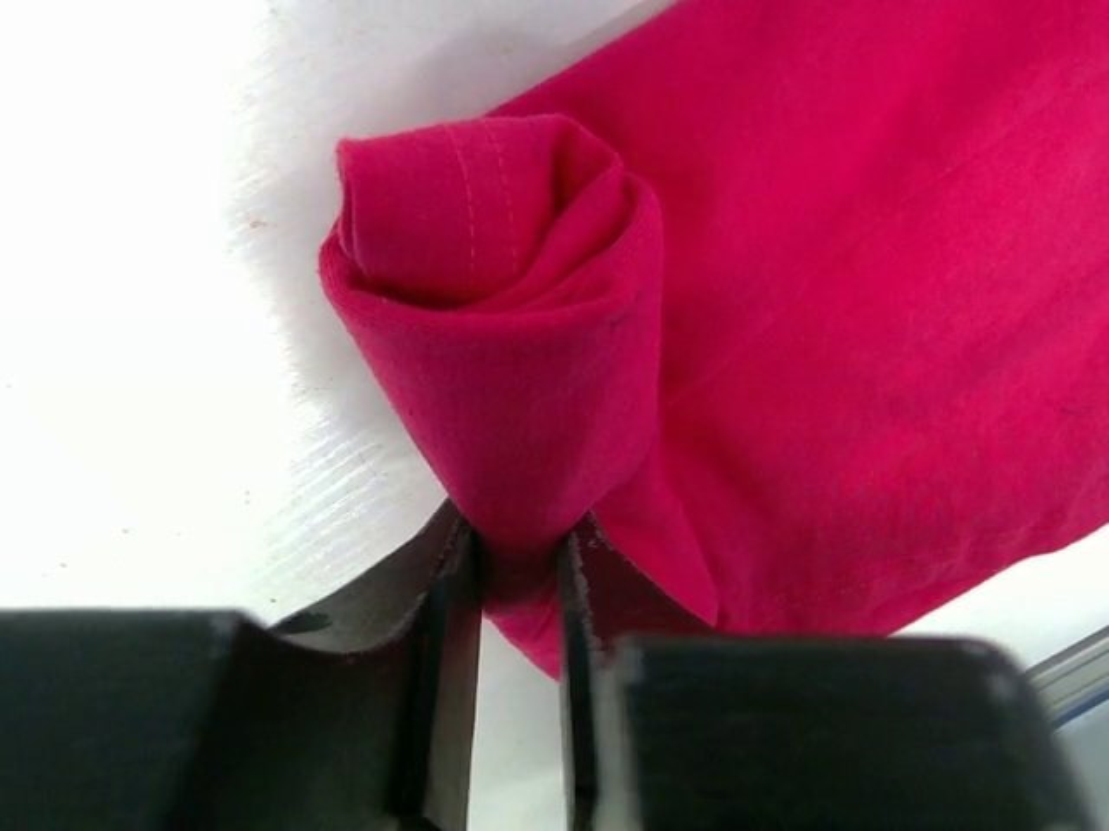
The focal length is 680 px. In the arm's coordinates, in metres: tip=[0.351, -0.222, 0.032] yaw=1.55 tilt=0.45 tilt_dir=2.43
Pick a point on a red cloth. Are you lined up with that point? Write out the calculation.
Red cloth: pixel (752, 293)
Going straight down, the gripper lands at: (525, 500)
Error right in the image ≈ 0.057 m
Error up in the image ≈ 0.037 m
Image right, in the arm's axes = (cos(yaw), sin(yaw)) = (cos(1.55), sin(1.55)) = (0.021, 1.000)
Image up, in the arm's axes = (-sin(yaw), cos(yaw)) = (-1.000, 0.021)
Move = error right · image right + error up · image up = 0.057 · (0.021, 1.000) + 0.037 · (-1.000, 0.021) = (-0.036, 0.058) m
Target = tip + move = (0.351, -0.222) + (-0.036, 0.058) = (0.315, -0.164) m
Length of the move = √((-0.036)² + 0.058²) = 0.068 m
Lined up (within 0.02 m)? 0.068 ≥ 0.02, so no
